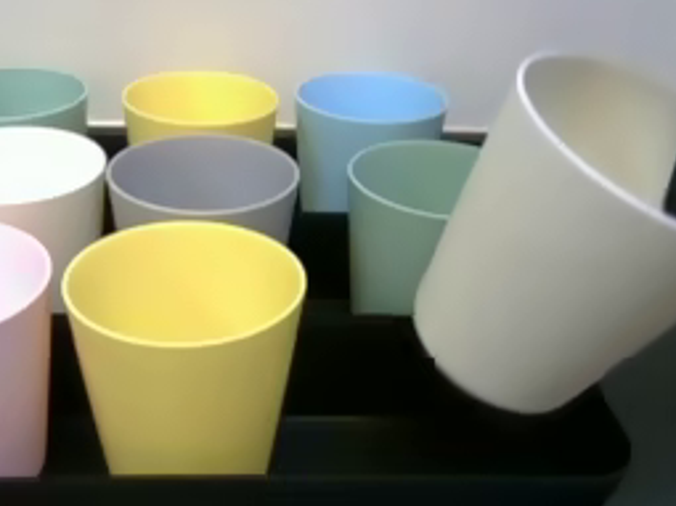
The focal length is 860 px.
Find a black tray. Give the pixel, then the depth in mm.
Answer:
(210, 491), 250 mm

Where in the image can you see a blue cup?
[369, 107]

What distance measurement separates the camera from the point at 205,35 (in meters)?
0.463

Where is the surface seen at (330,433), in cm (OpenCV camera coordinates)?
(-0.4, 7.0, 33.3)

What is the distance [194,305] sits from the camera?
0.965ft

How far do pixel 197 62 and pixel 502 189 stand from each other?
0.292 m

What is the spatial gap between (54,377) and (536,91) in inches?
7.65

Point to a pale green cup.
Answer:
(404, 221)

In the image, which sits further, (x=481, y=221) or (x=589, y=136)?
(x=589, y=136)

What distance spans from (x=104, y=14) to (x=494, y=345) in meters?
0.316

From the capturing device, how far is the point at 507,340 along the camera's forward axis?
0.723ft

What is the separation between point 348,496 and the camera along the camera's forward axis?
0.257m

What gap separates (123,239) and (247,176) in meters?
0.094

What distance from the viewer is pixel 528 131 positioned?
8.19 inches

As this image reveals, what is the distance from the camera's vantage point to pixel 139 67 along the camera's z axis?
0.465 metres

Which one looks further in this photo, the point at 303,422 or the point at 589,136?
the point at 303,422

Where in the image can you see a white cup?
(6, 184)

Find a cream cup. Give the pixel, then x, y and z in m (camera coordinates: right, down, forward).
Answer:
(581,247), at (0.055, -0.001, 0.203)

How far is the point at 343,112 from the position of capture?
1.471 ft

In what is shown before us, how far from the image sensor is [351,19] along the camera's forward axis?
0.470 m

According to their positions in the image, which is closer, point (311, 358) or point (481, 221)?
point (481, 221)

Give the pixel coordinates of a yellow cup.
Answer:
(186,345)

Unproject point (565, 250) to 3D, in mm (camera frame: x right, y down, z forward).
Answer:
(51, 0, 204)
